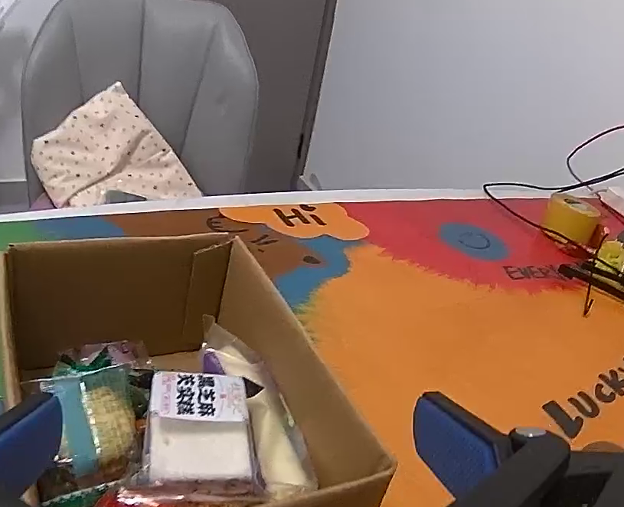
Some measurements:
The estimated depth of the box seen at 345,425 from the camera is one foot.
Between the colourful mat seen at 437,318 and the grey chair seen at 142,95, the one more in the foreground is the colourful mat.
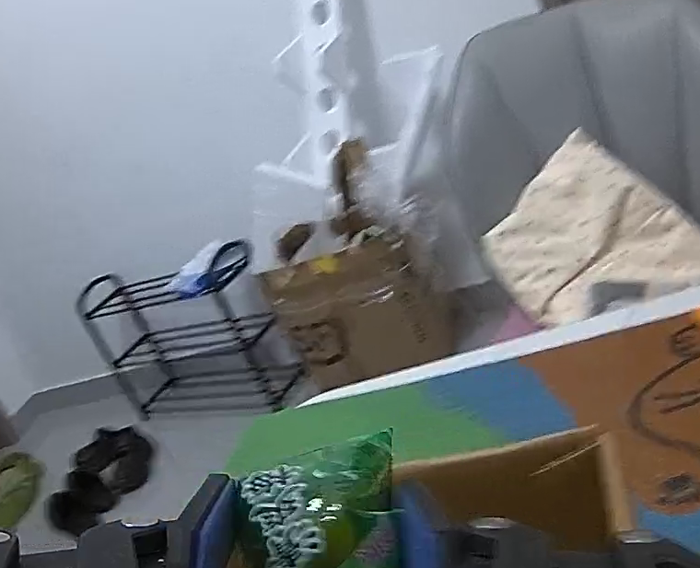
The estimated depth of the spot at pixel 249,252 from the camera is six feet.
Between the box seen at 529,484 and the spot at pixel 610,251, the one more in the foreground is the box seen at 529,484.
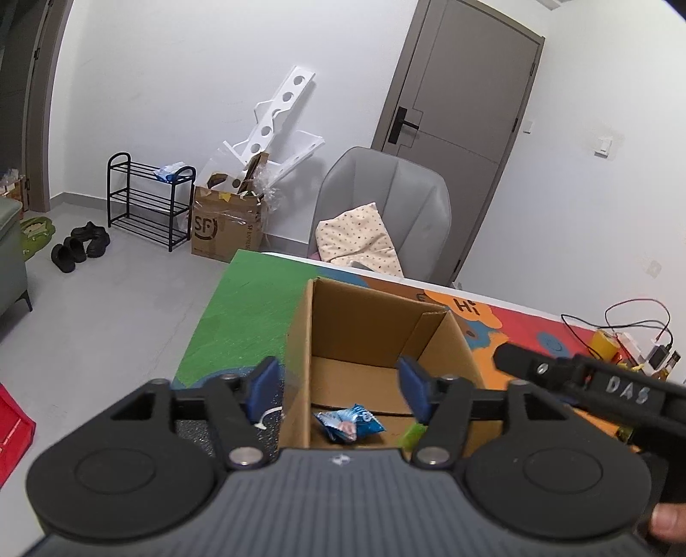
The estimated depth of the spot at pixel 381,183 from the camera is four feet.
Between the open cardboard box seen at 365,342 and the spot at pixel 569,256, the one more in the foreground is the open cardboard box seen at 365,342.
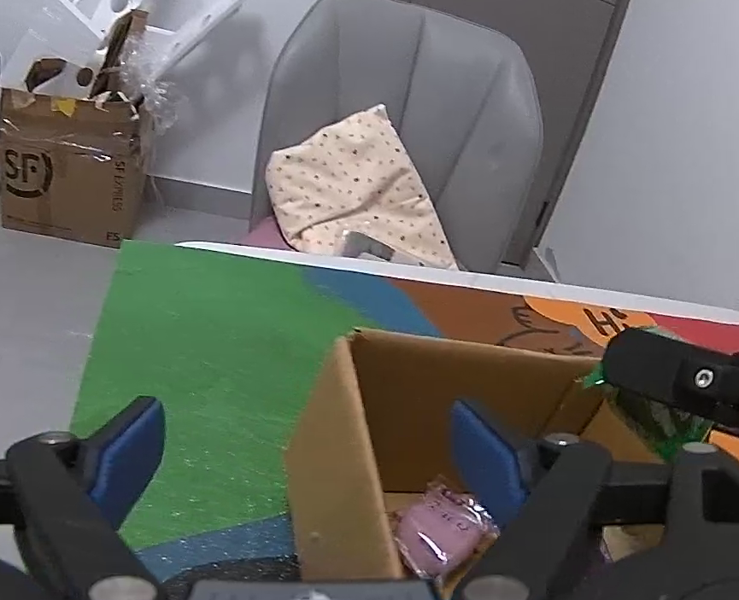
The estimated depth of the brown carton seen at 69,181 from the camera is five feet.
Between the open cardboard box seen at 343,455 and the purple snack packet seen at 441,532, the one more in the foreground is the open cardboard box.
